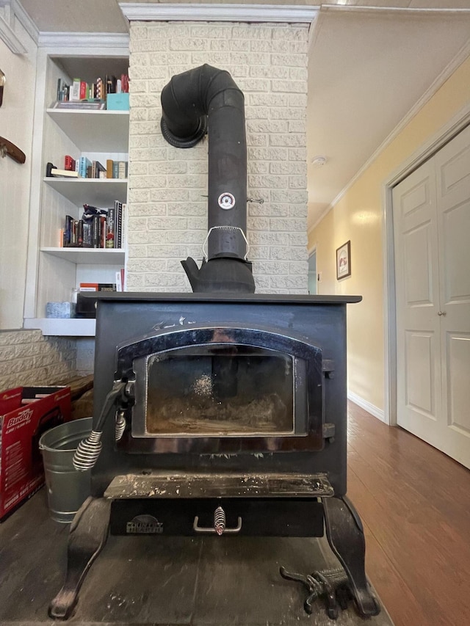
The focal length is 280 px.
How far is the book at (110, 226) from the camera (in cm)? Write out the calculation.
Edges: (110, 208), (109, 248)
Physical span: about 25.3 cm
Span in the image = sqrt((110 - 109)^2 + (248 - 208)^2) = 40 px
Depth = focal length * physical span / span in the image = 280 * 25.3 / 40 = 177.1 cm
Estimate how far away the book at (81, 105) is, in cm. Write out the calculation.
Edges: (51, 105), (105, 105)
Physical span: about 31.7 cm
Span in the image = 105 - 51 = 54 px
Depth = focal length * physical span / span in the image = 280 * 31.7 / 54 = 164.4 cm
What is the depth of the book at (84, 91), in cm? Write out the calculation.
Edges: (83, 80), (83, 100)
Physical span: about 12.1 cm
Span in the image = 100 - 80 = 20 px
Depth = focal length * physical span / span in the image = 280 * 12.1 / 20 = 169.4 cm
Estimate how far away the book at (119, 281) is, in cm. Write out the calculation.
Edges: (121, 269), (120, 292)
Physical span: about 13.9 cm
Span in the image = sqrt((121 - 120)^2 + (292 - 269)^2) = 23 px
Depth = focal length * physical span / span in the image = 280 * 13.9 / 23 = 169.2 cm
